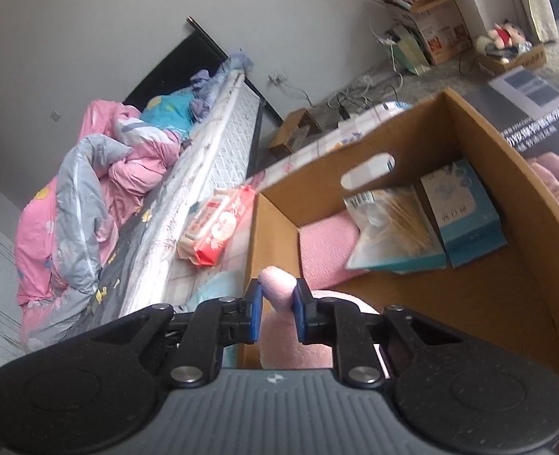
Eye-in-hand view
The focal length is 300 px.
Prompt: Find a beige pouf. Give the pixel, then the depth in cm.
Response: I can't tell, because I don't see any beige pouf.

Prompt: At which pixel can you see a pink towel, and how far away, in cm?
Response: (x=323, y=247), 40 cm

